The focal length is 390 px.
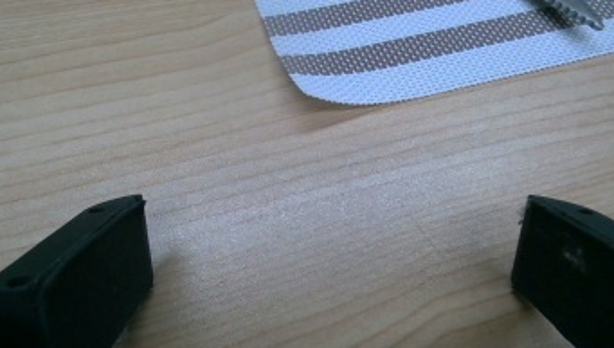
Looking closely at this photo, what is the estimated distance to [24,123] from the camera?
0.375ft

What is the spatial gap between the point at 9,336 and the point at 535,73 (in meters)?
0.154

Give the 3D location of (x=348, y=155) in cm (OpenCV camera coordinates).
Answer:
(1.2, -0.5, 11.4)

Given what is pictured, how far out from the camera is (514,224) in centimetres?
10.6

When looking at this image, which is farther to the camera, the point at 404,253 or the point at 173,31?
the point at 173,31

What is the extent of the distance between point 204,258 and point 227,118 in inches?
1.73

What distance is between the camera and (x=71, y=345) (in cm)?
5.9

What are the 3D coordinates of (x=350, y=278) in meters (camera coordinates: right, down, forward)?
(0.011, 0.026, 0.097)

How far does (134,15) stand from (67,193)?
7.1 centimetres

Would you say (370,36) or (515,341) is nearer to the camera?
(515,341)

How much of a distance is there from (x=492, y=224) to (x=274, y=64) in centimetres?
8.2

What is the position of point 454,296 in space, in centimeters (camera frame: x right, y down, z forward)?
(3.6, 3.0, 9.6)

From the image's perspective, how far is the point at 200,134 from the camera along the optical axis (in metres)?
0.115

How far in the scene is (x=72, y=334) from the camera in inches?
2.32

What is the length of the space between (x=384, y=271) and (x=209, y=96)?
74mm

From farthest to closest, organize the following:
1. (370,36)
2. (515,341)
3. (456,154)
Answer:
(370,36) > (456,154) > (515,341)

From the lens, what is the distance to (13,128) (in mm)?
113

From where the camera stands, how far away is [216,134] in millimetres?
116

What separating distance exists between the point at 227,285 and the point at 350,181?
0.143 ft

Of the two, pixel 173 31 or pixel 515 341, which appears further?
pixel 173 31

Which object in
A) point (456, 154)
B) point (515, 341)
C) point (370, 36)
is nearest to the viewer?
point (515, 341)

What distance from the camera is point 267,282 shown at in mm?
95

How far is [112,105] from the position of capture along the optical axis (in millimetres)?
119
